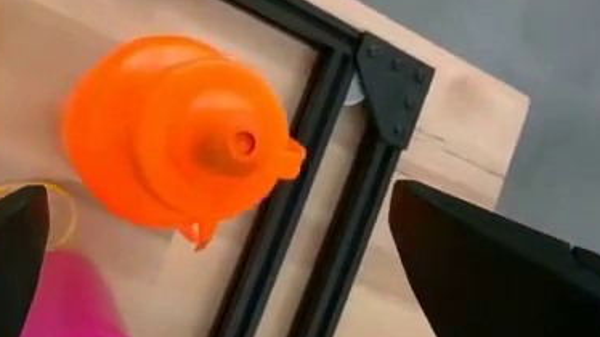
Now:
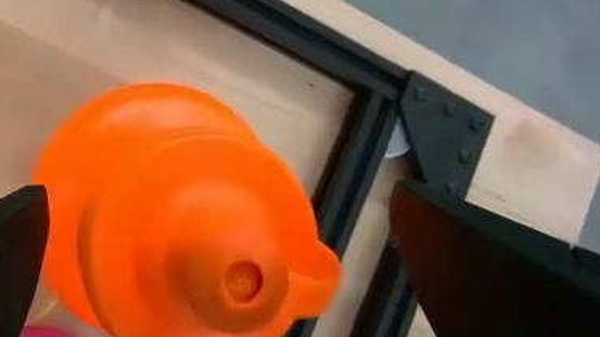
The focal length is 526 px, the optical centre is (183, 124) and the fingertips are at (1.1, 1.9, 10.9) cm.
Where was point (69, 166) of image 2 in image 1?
[99, 99]
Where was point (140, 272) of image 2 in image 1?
[170, 152]
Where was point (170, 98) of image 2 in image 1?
[174, 45]
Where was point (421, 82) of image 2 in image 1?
[373, 41]
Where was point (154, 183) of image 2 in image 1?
[171, 98]
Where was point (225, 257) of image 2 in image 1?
[231, 130]
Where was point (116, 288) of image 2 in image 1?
[154, 162]
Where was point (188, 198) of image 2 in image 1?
[198, 102]
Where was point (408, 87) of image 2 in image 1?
[362, 46]
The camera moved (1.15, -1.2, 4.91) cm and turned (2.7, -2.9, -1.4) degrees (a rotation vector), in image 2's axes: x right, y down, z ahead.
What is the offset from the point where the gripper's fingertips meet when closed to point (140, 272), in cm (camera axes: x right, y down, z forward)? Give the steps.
Match in image 1: (170, 152)
Lens distortion: small
Without the rotation = (170, 152) rotated by (-2.7, 2.9, 1.4) degrees = (196, 177)
Disparity in y = 177 - 272 = -95 px
Pixels from centre = 177 - 124 = 53 px
Depth = (focal length * move down - pixels from centre * move ahead) / disparity = (526 * (-1.2) - 53 * 4.91) / (-95) = (-631.2 - 260.23) / (-95) = -891.43 / (-95) = 9.4 cm
Right of the camera = (x - centre x) * depth / focal length = (140 - 183) * 9.4 / 526 = -0.8 cm
Down from the camera = (y - centre y) * depth / focal length = (272 - 124) * 9.4 / 526 = 2.6 cm
From the fingertips = (right, down, depth) - fingertips = (-0.8, 2.6, 9.4) - (1.1, 1.9, 10.9) = (-1.9, 0.7, -1.5) cm
Between the fingers? yes
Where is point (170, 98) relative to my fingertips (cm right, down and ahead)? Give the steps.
Match in image 1: (174, 45)
Lens distortion: small
Without the rotation = (174, 45) rotated by (-2.7, 2.9, 1.4) degrees = (202, 70)
Disparity in x = 202 - 170 = 32 px
Pixels from centre = 202 - 183 = 19 px
Depth = (focal length * move right - pixels from centre * move ahead) / disparity = (526 * 1.15 - 19 * 4.91) / 32 = (604.9 - 93.29) / 32 = 511.61 / 32 = 16.0 cm
Right of the camera = (x - centre x) * depth / focal length = (170 - 183) * 16.0 / 526 = -0.4 cm
Down from the camera = (y - centre y) * depth / focal length = (98 - 124) * 16.0 / 526 = -0.8 cm
From the fingertips = (right, down, depth) - fingertips = (-0.4, -0.8, 16.0) - (1.1, 1.9, 10.9) = (-1.5, -2.7, 5.1) cm
Between the fingers? no
